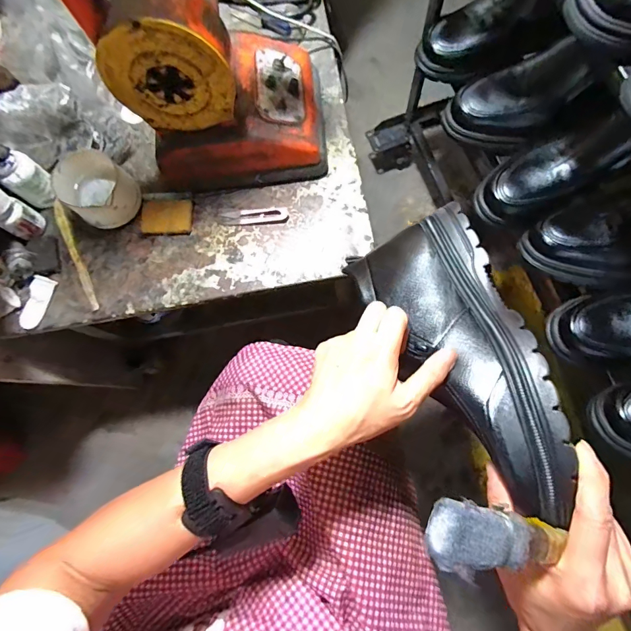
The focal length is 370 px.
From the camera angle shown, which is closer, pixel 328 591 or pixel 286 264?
pixel 328 591

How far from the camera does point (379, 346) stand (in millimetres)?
278

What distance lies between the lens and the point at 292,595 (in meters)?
0.357

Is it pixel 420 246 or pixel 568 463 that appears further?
pixel 420 246

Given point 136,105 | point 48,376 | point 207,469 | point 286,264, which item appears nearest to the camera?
point 207,469

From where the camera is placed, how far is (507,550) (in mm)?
179

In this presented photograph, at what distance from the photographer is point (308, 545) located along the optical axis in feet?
1.240

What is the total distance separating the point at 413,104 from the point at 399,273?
647 mm

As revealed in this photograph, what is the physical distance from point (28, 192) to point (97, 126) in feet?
0.461

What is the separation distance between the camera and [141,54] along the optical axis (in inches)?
14.60

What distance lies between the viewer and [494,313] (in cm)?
28.5

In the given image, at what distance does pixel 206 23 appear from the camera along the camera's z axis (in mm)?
374

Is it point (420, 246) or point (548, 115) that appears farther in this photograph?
point (548, 115)

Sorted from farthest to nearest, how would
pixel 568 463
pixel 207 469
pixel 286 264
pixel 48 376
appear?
pixel 48 376
pixel 286 264
pixel 207 469
pixel 568 463

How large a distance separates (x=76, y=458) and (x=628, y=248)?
44.55 inches

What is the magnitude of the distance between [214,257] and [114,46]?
9.92 inches

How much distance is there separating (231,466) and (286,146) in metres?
0.401

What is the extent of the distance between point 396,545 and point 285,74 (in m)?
0.595

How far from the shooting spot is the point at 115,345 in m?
0.744

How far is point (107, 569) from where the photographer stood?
26.3 cm

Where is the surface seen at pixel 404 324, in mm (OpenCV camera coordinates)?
(71, 7, 288)

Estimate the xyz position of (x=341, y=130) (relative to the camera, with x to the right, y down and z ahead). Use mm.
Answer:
(42, -283, 559)

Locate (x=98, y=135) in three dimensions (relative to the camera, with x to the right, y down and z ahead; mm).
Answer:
(-323, -271, 569)
